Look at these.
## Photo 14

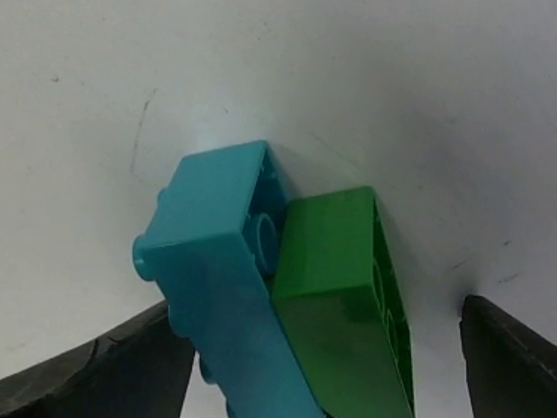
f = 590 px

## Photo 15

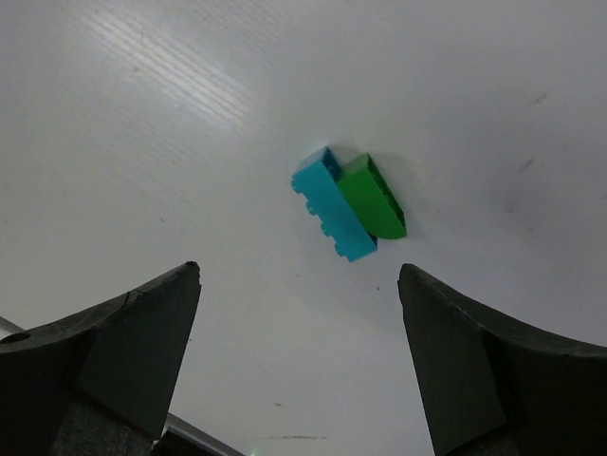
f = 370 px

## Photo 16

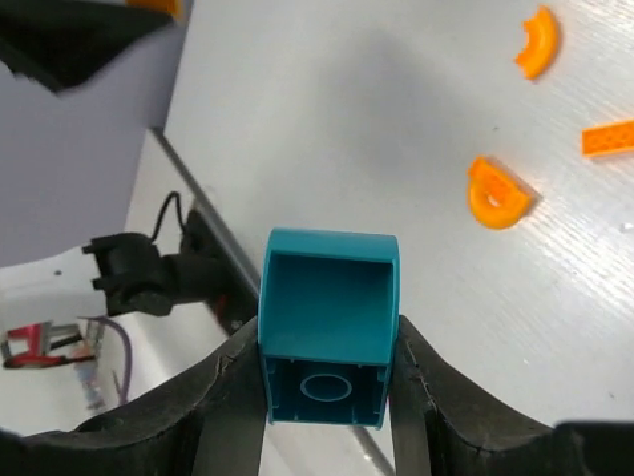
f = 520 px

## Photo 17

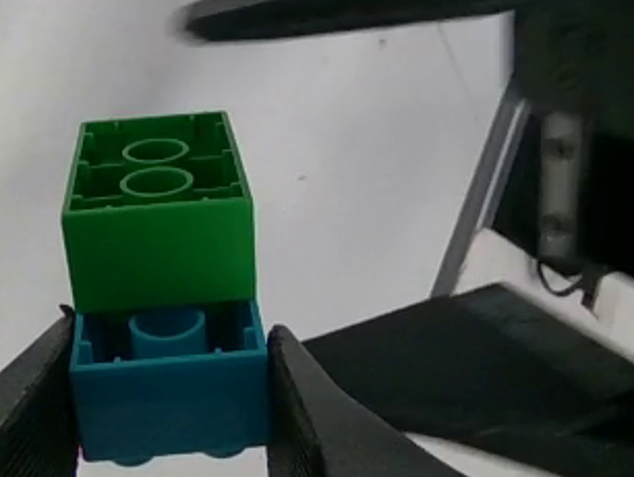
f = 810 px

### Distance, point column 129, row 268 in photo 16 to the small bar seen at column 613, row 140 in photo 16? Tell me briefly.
That's roughly 46.8 cm.

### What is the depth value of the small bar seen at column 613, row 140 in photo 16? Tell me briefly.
Around 28.2 cm.

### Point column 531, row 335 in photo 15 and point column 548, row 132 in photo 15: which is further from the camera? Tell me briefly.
Point column 548, row 132 in photo 15 is the more distant one.

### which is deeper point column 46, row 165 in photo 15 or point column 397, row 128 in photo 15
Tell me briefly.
I think point column 46, row 165 in photo 15.

